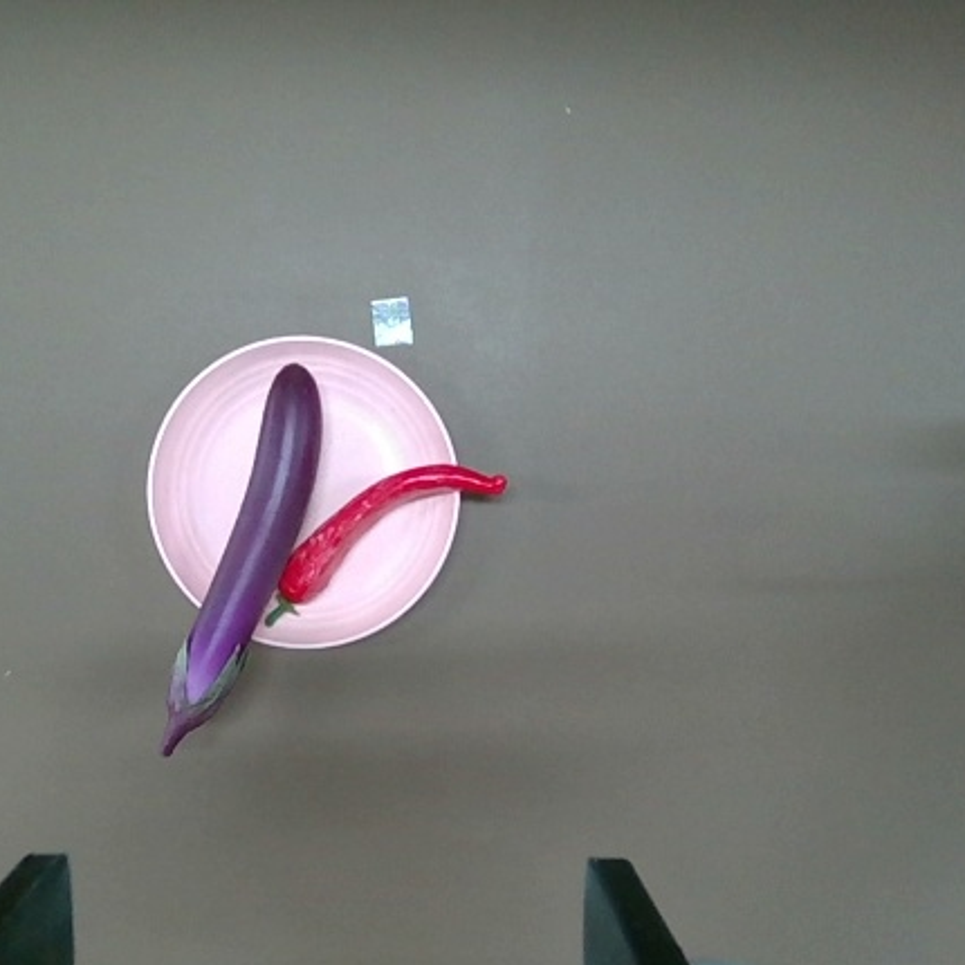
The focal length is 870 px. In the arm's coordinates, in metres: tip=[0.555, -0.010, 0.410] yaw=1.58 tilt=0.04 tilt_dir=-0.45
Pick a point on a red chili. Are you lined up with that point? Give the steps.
Red chili: at (322, 550)
Where the gripper would land: (382, 567)
Error right in the picture ~ -0.037 m
Error up in the picture ~ 0.014 m
Picture right, in the arm's axes = (cos(yaw), sin(yaw)) = (cos(1.58), sin(1.58)) = (-0.009, 1.000)
Picture up, in the arm's axes = (-sin(yaw), cos(yaw)) = (-1.000, -0.009)
Move = error right * picture right + error up * picture up = -0.037 * (-0.009, 1.000) + 0.014 * (-1.000, -0.009) = (-0.014, -0.037) m
Target = tip + move = (0.555, -0.010) + (-0.014, -0.037) = (0.541, -0.047) m
Length of the move = sqrt((-0.014)**2 + (-0.037)**2) = 0.040 m
Lined up (within 0.02 m)? 0.040 >= 0.02, so no
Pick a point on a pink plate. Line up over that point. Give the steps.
Pink plate: at (382, 425)
Where the gripper would land: (382, 567)
Error right in the picture ~ 0.002 m
Error up in the picture ~ 0.091 m
Picture right, in the arm's axes = (cos(yaw), sin(yaw)) = (cos(1.58), sin(1.58)) = (-0.009, 1.000)
Picture up, in the arm's axes = (-sin(yaw), cos(yaw)) = (-1.000, -0.009)
Move = error right * picture right + error up * picture up = 0.002 * (-0.009, 1.000) + 0.091 * (-1.000, -0.009) = (-0.091, 0.001) m
Target = tip + move = (0.555, -0.010) + (-0.091, 0.001) = (0.464, -0.009) m
Length of the move = sqrt((-0.091)**2 + 0.001**2) = 0.091 m
Lined up before moving (within 0.02 m)? 0.091 >= 0.02, so no
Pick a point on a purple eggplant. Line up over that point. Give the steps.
Purple eggplant: at (212, 656)
Where the gripper would land: (382, 567)
Error right in the picture ~ -0.100 m
Error up in the picture ~ -0.043 m
Picture right, in the arm's axes = (cos(yaw), sin(yaw)) = (cos(1.58), sin(1.58)) = (-0.009, 1.000)
Picture up, in the arm's axes = (-sin(yaw), cos(yaw)) = (-1.000, -0.009)
Move = error right * picture right + error up * picture up = -0.100 * (-0.009, 1.000) + (-0.043) * (-1.000, -0.009) = (0.044, -0.100) m
Target = tip + move = (0.555, -0.010) + (0.044, -0.100) = (0.599, -0.110) m
Length of the move = sqrt(0.044**2 + (-0.100)**2) = 0.109 m
Lined up before moving (within 0.02 m)? 0.109 >= 0.02, so no
